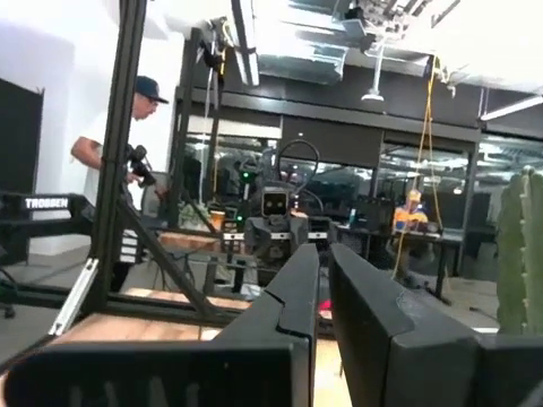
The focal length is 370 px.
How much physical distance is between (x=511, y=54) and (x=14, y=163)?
16.581 ft

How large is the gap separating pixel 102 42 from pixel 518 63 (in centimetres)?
453.9

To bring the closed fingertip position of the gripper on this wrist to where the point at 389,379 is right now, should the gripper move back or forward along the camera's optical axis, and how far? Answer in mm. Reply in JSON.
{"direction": "back", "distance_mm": 46}

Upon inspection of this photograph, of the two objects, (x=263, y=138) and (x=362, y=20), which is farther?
(x=263, y=138)

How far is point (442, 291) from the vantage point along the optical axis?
4.270 metres

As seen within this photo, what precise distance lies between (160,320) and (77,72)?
358.8cm

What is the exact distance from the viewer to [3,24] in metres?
3.107

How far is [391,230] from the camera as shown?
164.02 inches

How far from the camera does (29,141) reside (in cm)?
336.8

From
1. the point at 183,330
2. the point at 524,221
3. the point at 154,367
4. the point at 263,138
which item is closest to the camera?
the point at 154,367

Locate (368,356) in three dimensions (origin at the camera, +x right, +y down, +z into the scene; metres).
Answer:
(0.020, 0.031, 0.074)

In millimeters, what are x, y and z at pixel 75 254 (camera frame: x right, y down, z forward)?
(-2057, 541, 3992)

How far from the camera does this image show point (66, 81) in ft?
11.535

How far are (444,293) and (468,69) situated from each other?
2.722 m

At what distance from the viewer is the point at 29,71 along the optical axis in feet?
10.751

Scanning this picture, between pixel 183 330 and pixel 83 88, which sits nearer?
pixel 183 330

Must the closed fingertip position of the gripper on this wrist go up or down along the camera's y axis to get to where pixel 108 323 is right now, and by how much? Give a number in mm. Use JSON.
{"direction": "down", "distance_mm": 206}

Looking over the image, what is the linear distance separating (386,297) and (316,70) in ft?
14.626

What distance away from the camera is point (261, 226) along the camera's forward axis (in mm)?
588

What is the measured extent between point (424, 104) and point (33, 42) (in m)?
4.259

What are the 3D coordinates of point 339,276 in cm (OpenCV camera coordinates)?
(1.8, 1.9, 9.4)

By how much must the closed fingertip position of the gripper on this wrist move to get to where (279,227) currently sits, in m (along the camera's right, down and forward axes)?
(-0.003, 0.021, 0.484)

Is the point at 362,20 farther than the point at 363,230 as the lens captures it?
No

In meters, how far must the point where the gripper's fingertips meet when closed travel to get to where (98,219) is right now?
0.715

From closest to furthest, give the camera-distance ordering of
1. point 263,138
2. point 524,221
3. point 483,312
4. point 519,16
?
point 524,221, point 519,16, point 483,312, point 263,138

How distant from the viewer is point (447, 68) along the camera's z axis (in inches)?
173.94

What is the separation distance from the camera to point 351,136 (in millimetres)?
4519
